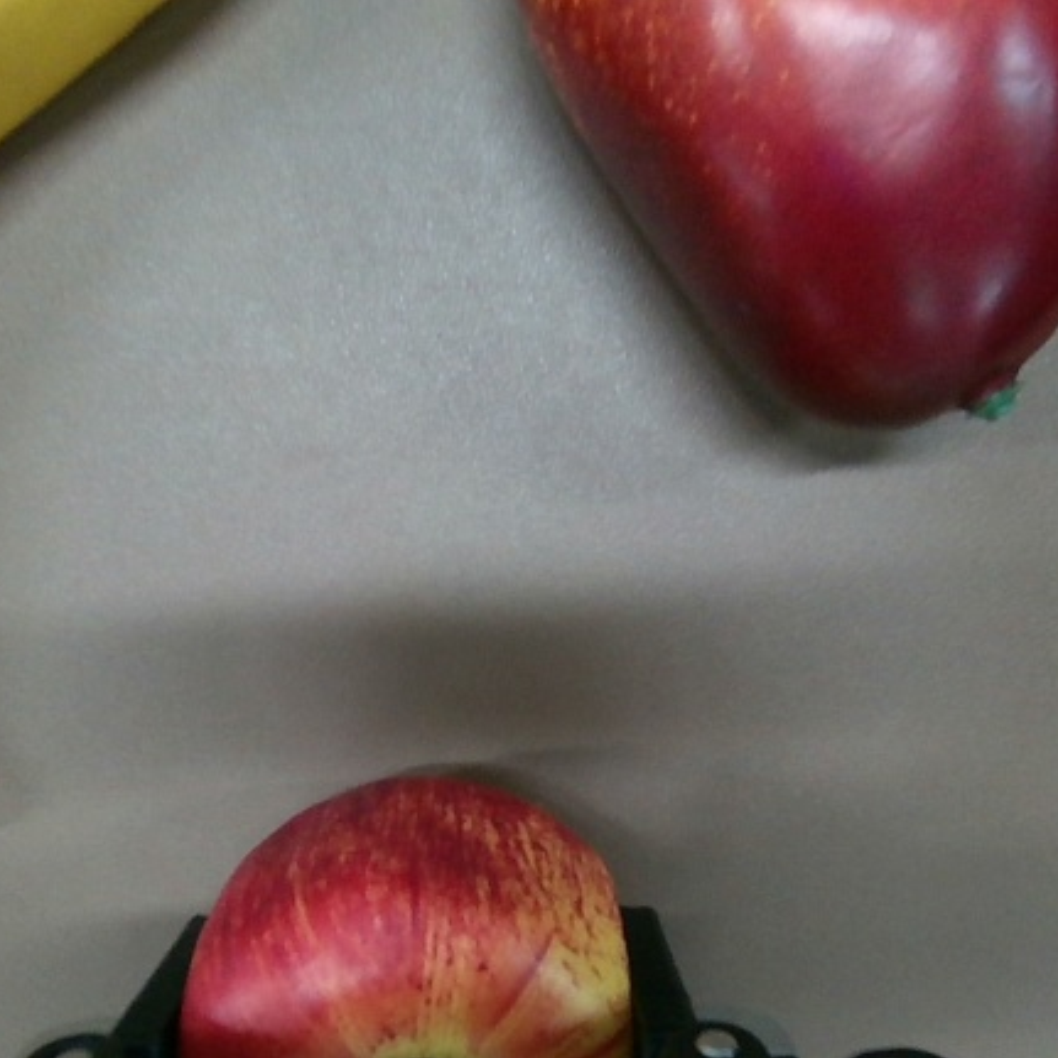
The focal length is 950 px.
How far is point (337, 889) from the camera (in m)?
0.13
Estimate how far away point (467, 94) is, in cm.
15.9
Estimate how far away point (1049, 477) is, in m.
0.17
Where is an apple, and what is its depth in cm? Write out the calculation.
Pixel: (408, 992)
Edges: (187, 975), (627, 975)
Apparent size = 627 - 187 = 440 px
True size: about 5.9 cm
Depth = focal length * true size / apparent size = 950 * 5.9 / 440 = 12.7 cm
